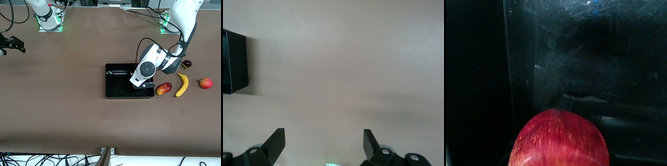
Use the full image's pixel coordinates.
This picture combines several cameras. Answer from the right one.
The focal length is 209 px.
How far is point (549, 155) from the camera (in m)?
0.122
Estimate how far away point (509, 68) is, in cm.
22.2
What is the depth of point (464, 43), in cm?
14.8
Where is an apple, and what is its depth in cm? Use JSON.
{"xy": [558, 159], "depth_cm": 12.1}
